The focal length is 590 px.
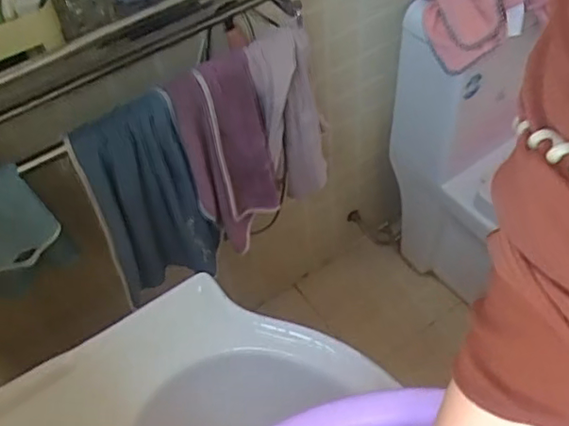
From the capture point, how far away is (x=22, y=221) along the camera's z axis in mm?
724

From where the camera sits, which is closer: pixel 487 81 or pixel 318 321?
pixel 487 81

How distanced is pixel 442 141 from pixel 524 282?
0.90m

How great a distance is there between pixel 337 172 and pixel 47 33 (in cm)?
74.0

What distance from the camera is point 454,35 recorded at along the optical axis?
0.94 meters

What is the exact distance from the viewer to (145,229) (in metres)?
0.85

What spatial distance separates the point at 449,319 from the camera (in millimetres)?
1439

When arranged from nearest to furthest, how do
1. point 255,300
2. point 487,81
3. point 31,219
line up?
1. point 31,219
2. point 487,81
3. point 255,300

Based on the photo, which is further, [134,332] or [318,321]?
[318,321]

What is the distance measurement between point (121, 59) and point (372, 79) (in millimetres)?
519

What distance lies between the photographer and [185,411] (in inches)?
25.50

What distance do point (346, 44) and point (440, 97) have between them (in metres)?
0.19

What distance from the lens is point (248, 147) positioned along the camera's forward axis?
2.767 ft

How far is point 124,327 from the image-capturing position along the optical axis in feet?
2.15

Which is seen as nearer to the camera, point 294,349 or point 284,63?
point 294,349

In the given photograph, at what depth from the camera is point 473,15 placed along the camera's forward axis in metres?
0.91

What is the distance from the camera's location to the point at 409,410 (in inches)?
16.42

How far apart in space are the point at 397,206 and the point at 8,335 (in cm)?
92.2

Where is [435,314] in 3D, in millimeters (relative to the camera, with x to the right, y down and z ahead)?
(365, 245, 1426)

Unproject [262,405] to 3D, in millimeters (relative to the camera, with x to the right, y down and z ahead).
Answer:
(-24, 214, 656)

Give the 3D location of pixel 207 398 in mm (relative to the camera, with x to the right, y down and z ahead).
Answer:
(-85, 204, 648)

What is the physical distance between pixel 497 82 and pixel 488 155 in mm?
185

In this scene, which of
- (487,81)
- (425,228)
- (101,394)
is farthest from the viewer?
(425,228)
